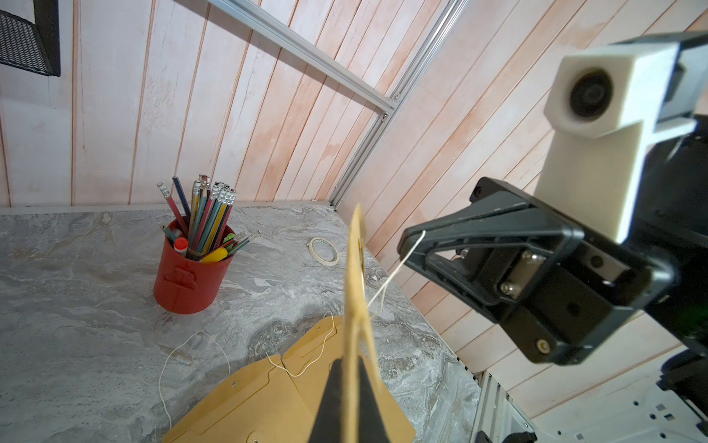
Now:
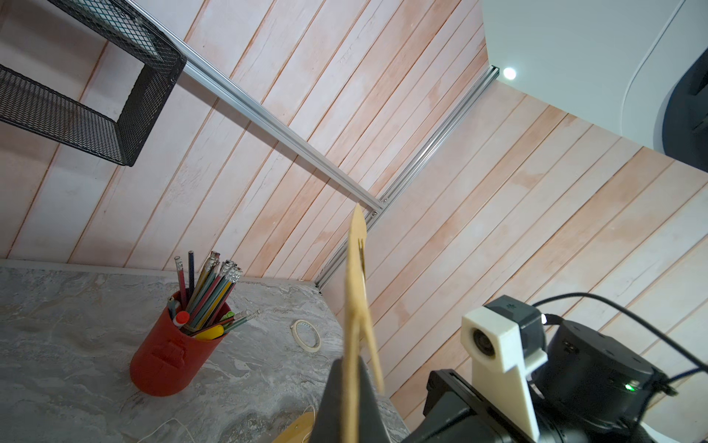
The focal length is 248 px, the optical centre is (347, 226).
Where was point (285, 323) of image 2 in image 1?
[301, 241]
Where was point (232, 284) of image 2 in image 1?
[228, 206]
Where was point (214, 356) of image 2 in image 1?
[232, 276]
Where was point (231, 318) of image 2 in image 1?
[231, 240]
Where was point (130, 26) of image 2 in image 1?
out of view
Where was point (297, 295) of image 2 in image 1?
[311, 215]
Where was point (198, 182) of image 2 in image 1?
[172, 99]
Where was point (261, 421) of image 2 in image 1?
[286, 326]
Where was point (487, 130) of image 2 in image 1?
out of view
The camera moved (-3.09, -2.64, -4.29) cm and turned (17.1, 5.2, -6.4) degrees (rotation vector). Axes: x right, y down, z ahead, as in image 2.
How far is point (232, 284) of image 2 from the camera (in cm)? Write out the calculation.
Match in image 1: (228, 206)
Lens distortion: small
Corrected for the turn = (228, 206) rotated by (-17.1, -5.2, 6.4) degrees = (196, 266)
Parallax in x = 196 - 232 = -36 px
Pixels from centre = 196 - 347 = -151 px
Depth = (focal length * move right - pixels from centre * move ahead) / parallax = (248 * (-3.09) - (-151) * (-4.29)) / (-36) = (-766.32 - 647.79) / (-36) = -1414.11 / (-36) = 39.3 cm
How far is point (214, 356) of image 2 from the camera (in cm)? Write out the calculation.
Match in image 1: (232, 276)
Lens distortion: small, but non-square pixels can throw off triangulation
Depth ~ 45.8 cm
